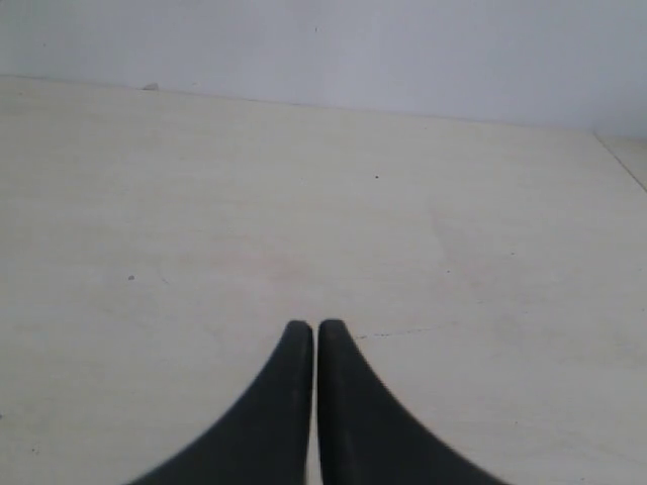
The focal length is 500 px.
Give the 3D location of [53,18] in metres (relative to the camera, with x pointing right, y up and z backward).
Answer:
(-0.321, 0.243, -0.601)

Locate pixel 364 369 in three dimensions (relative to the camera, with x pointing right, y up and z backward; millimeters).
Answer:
(8, -27, -92)

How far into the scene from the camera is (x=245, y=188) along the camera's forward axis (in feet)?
1.556

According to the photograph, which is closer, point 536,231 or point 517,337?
point 517,337

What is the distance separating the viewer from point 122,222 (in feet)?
1.359

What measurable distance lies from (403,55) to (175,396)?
47.3 cm

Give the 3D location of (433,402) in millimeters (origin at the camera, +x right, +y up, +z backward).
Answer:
(66, -108, -299)

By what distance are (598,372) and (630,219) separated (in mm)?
220

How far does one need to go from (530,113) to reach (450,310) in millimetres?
388

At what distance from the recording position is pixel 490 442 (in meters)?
0.280

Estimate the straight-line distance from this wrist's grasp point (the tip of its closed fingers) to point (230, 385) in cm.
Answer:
19.5

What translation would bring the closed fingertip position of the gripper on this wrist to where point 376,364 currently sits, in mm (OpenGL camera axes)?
(35, -59, -198)

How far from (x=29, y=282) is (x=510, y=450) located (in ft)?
1.067

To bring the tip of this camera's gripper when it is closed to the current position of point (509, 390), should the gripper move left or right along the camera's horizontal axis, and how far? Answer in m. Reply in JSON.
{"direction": "right", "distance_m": 0.115}

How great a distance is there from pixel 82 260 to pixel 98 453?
0.158 meters

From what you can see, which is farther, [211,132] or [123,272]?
[211,132]

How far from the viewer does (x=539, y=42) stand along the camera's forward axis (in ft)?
1.925

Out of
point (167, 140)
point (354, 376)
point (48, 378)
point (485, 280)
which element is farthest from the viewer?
point (167, 140)

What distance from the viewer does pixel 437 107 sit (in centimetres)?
64.3

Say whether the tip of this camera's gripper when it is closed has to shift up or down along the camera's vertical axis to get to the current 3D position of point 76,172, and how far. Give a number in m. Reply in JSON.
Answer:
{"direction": "up", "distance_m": 0.078}

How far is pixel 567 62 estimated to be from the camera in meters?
0.600

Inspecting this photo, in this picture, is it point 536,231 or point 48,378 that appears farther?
point 536,231

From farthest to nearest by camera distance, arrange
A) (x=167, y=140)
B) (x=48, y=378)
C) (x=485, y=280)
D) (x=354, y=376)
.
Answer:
(x=167, y=140), (x=485, y=280), (x=48, y=378), (x=354, y=376)

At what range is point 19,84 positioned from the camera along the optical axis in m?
0.626

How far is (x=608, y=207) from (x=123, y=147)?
19.40 inches

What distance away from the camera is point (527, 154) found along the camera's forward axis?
58.6cm

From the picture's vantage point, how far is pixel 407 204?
474 mm
